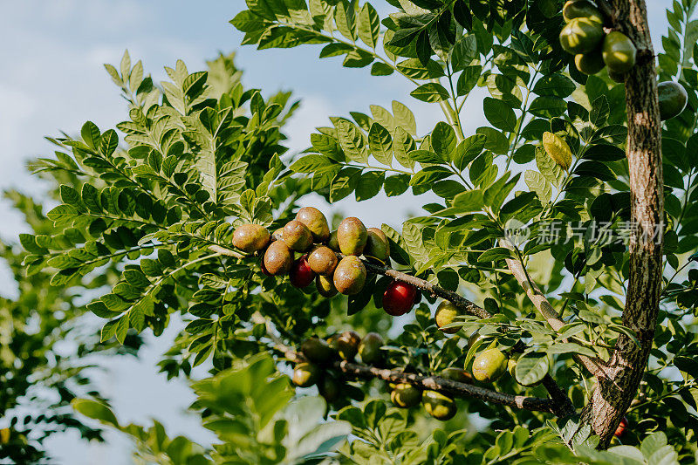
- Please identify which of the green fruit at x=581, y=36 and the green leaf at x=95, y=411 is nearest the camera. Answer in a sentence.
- Of the green fruit at x=581, y=36 and the green leaf at x=95, y=411, nearest the camera position is the green leaf.
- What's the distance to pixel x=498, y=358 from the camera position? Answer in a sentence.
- Pixel x=498, y=358 appears at a camera distance of 641 mm.
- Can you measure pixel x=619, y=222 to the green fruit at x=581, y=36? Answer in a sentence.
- The actual distance between pixel x=619, y=222 and the green fruit at x=581, y=36 is close to 165 mm.
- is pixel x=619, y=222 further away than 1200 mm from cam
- No
